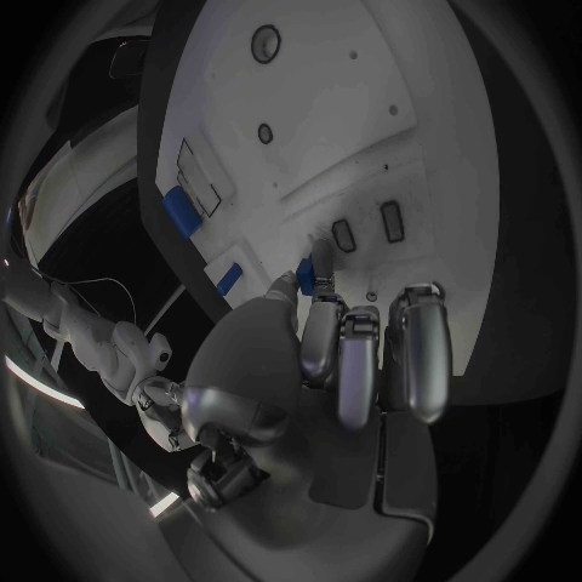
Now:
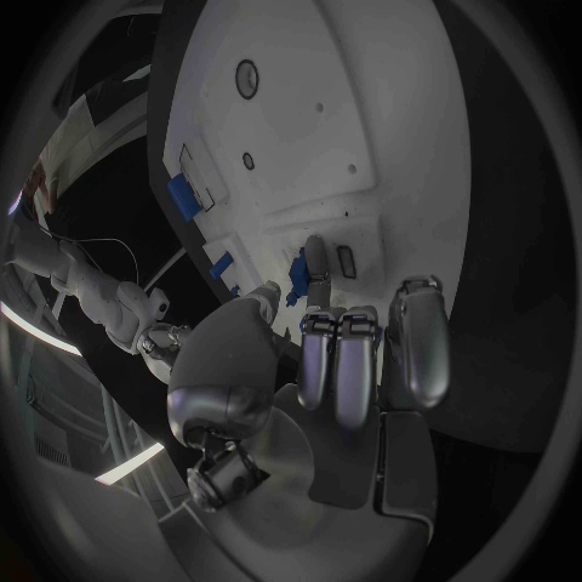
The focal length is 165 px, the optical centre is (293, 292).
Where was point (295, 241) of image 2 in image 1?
[325, 217]
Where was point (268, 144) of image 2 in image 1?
[291, 105]
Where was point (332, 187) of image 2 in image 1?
[373, 134]
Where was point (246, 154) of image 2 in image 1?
[263, 126]
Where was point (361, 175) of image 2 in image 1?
[404, 114]
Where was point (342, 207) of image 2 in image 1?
[381, 161]
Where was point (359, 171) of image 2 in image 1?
[401, 110]
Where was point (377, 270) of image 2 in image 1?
[427, 222]
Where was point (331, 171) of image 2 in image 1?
[370, 116]
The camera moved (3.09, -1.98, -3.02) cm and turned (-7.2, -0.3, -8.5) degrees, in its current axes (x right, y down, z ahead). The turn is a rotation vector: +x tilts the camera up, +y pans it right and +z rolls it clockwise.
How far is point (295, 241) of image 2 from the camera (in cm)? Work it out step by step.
In image 1: (325, 217)
Lens distortion: too large to triangulate
Depth ≈ 14.2 cm
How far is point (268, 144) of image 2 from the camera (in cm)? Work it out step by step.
In image 1: (291, 105)
Lens distortion: too large to triangulate
Depth ≈ 9.6 cm
